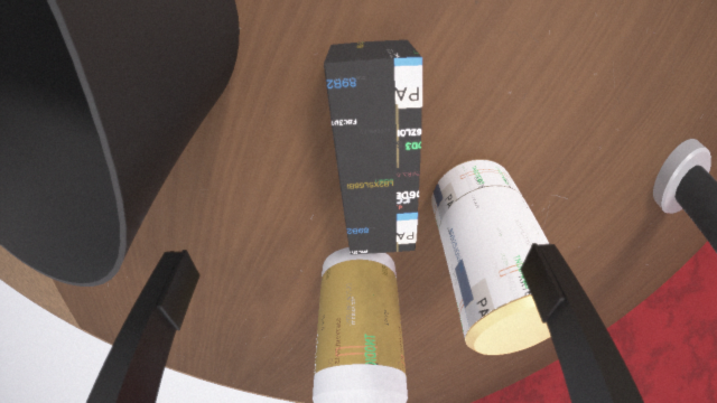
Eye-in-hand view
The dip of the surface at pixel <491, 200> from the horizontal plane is 90 deg.
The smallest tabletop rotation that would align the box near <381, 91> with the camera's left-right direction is 86 deg.
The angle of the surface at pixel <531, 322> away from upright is 90 deg.
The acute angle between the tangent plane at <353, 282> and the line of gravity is 0 deg.
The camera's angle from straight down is 40 deg.
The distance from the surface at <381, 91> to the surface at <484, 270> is 10.3 centimeters.
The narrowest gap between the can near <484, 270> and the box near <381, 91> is 1.8 centimeters.
